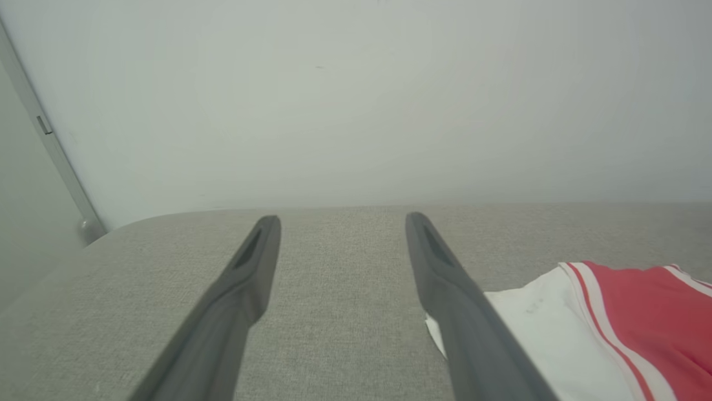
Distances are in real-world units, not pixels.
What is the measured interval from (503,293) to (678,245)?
7.65 inches

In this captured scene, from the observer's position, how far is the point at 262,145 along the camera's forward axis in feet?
1.92

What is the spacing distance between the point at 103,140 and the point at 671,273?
86.5 cm

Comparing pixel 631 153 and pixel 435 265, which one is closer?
pixel 435 265

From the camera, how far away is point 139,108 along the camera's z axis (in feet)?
1.89

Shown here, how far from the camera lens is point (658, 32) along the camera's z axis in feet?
1.45

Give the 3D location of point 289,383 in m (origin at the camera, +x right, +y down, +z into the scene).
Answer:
(-0.043, 0.118, 0.202)

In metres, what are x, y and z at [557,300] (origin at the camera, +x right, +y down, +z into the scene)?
(0.154, 0.076, 0.237)

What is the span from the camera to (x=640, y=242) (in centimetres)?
29.6

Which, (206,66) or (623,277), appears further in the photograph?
(206,66)

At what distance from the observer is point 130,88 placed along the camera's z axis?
0.56m

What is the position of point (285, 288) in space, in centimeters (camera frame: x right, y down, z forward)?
(-6.3, 7.8, 28.1)

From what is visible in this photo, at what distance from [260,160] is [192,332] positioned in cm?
56.5

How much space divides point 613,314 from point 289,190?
527 millimetres

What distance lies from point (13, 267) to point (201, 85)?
0.47 metres

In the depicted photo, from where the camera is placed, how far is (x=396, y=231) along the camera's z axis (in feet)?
1.15

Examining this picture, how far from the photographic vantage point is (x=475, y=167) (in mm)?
565

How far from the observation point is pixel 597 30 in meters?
0.45

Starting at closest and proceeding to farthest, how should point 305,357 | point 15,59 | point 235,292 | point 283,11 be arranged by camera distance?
point 235,292, point 305,357, point 283,11, point 15,59

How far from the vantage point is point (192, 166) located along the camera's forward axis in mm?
623

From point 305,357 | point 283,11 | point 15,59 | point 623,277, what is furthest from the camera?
point 15,59

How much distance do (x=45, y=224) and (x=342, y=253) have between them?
0.66m

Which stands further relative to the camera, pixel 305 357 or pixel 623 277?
pixel 623 277
